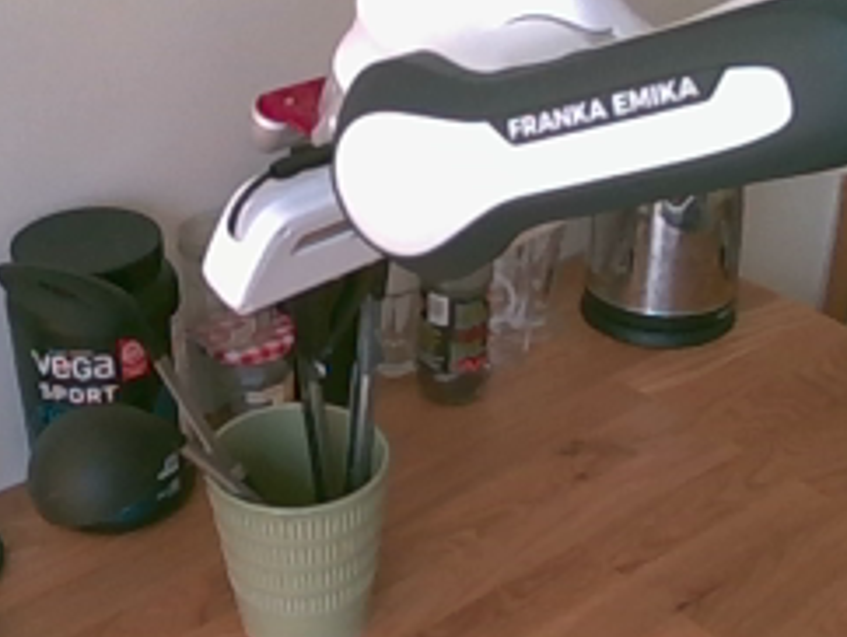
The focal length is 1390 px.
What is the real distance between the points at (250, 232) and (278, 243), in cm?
1.6
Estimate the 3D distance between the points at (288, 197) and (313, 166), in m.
0.021
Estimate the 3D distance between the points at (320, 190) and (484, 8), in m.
0.139
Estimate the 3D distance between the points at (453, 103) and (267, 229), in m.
0.184
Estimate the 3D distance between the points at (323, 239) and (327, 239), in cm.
0.2
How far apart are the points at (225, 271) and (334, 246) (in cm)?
6.4
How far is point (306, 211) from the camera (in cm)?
72.7
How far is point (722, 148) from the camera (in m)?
0.495
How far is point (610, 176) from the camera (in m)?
0.528
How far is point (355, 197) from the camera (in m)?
0.603
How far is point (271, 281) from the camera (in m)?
0.757
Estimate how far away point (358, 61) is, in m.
0.703
